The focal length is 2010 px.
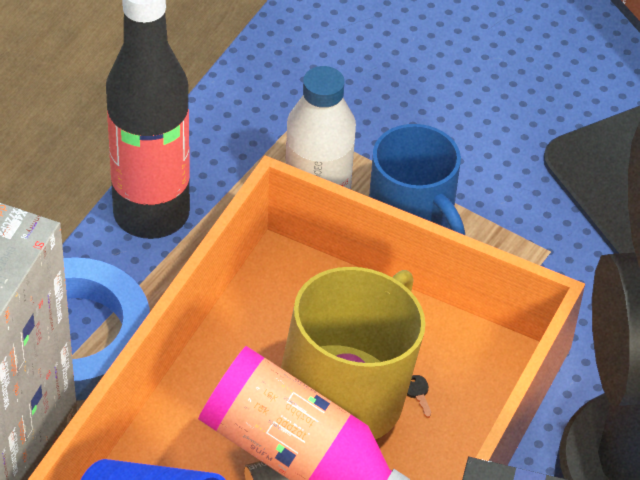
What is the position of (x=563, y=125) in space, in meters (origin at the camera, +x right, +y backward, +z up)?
(0.200, -1.645, 0.094)

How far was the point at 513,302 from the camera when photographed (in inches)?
58.12

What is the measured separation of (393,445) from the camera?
1427 millimetres

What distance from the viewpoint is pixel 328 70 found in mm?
1467

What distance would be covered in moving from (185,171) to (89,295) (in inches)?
4.65

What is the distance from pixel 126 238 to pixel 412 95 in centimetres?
27.9

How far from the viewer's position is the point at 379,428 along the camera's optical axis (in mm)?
1396

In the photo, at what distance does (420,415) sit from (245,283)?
175 mm

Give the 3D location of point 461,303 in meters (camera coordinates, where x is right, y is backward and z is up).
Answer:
(0.106, -1.506, -0.048)

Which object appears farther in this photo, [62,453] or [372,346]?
[372,346]

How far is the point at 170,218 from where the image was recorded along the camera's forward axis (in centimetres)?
153.7

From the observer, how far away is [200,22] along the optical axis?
2988 mm

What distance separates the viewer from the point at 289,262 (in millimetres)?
1534

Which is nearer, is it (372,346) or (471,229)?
(372,346)

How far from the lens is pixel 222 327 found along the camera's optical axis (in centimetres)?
149.0

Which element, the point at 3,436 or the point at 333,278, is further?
the point at 333,278

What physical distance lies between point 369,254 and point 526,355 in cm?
14.1

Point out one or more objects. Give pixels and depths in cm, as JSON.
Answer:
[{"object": "key", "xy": [420, 392], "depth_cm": 145.5}, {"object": "mug", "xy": [418, 165], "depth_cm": 155.4}]
